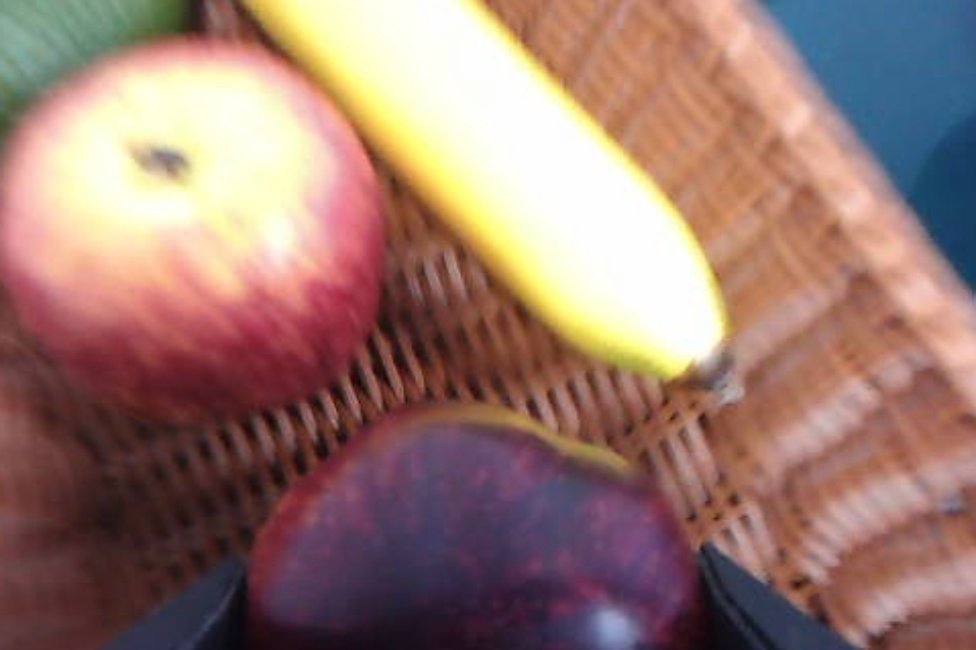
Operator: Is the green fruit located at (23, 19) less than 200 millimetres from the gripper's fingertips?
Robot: yes
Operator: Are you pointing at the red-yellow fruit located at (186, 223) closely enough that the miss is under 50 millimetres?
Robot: no
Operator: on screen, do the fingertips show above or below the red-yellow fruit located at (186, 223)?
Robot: below
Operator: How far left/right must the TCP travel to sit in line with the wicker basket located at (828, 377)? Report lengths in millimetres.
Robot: right: 68 millimetres
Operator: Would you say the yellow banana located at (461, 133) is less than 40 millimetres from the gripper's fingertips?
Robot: no
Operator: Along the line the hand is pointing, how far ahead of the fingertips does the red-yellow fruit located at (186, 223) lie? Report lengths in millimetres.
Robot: 46 millimetres
